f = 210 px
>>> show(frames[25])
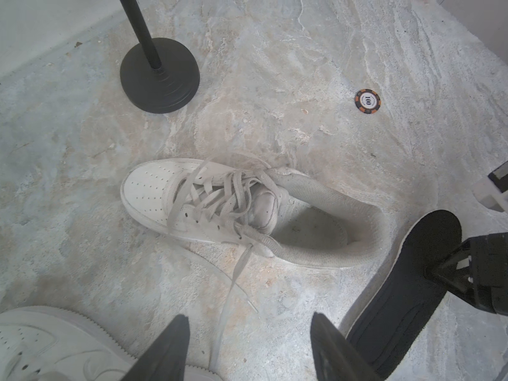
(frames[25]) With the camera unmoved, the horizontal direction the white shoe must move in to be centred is right.
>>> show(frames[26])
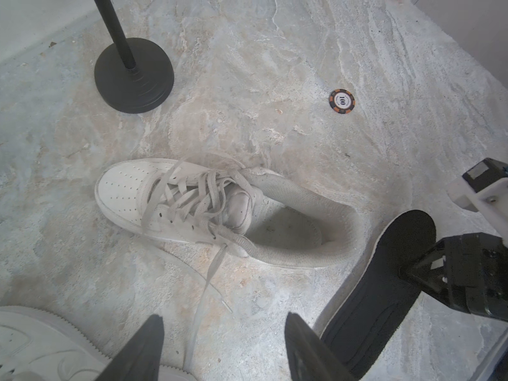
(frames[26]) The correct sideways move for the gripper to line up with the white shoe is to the left.
